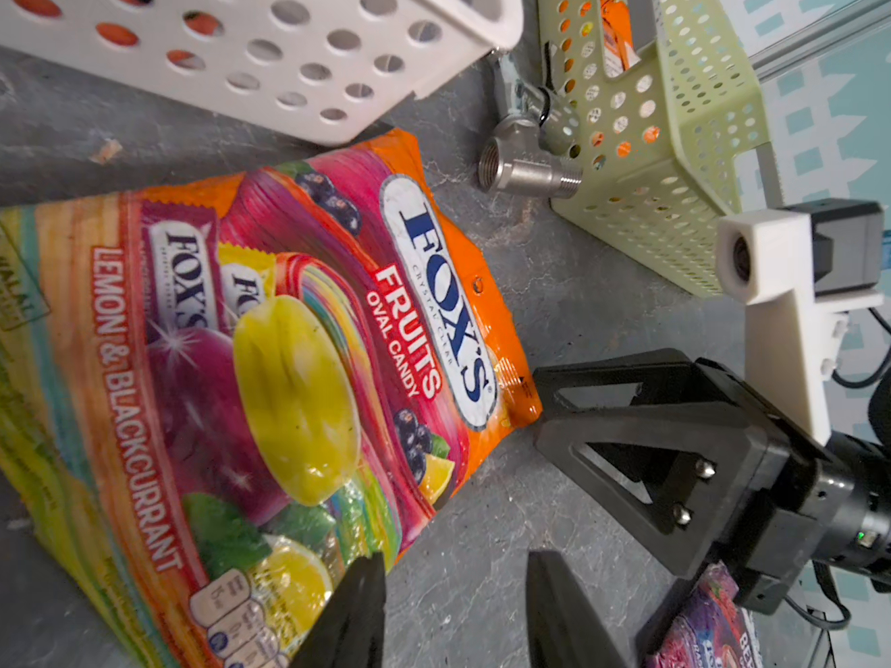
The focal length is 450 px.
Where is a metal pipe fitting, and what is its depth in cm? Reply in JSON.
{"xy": [520, 168], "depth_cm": 22.7}
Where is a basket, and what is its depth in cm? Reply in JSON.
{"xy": [287, 30], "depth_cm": 11.4}
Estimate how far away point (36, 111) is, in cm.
11.6
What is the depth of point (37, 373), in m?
0.093
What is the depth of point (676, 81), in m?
0.453
